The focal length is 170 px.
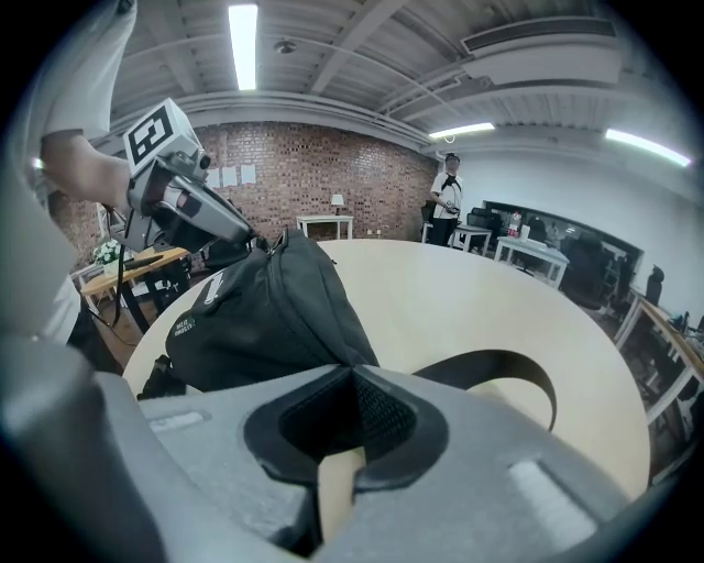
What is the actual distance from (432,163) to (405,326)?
5.020m

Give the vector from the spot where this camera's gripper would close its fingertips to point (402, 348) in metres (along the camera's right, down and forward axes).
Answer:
(0.067, 0.032, 0.093)

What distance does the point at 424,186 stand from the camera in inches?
147.83

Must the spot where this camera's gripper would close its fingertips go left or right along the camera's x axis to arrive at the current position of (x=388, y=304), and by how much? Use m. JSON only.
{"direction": "right", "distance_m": 0.068}

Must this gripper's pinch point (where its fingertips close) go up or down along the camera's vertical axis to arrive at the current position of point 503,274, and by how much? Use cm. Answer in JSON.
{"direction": "up", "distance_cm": 7.7}

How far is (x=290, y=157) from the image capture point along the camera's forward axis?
88.60 inches

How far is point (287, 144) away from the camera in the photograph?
6.976 feet

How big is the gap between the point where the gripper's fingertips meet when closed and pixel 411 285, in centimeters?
28.8

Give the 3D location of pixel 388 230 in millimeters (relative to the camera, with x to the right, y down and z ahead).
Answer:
(813, -1230, 3810)

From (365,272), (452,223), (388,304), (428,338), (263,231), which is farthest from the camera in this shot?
(263,231)

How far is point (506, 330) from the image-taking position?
8.32 inches

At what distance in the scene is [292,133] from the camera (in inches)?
81.66

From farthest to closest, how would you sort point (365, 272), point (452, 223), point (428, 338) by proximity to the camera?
point (452, 223), point (365, 272), point (428, 338)

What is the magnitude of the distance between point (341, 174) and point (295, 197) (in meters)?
0.969

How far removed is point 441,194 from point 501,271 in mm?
1776

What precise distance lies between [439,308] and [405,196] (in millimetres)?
4085

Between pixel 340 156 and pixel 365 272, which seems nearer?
pixel 365 272

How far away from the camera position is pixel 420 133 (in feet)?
8.428

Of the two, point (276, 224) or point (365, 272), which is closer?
point (365, 272)

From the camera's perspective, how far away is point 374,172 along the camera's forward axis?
3.027 metres

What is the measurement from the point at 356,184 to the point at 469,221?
263.7 centimetres

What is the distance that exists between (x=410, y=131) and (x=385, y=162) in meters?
0.830

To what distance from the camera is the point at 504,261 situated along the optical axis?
3.130m

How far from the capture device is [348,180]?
2.874 meters

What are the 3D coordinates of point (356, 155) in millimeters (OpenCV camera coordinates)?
(43, -2419, 2724)

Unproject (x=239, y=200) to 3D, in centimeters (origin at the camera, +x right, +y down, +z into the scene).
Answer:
(-181.8, -128.2, 215.1)

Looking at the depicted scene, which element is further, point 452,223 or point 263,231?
point 263,231
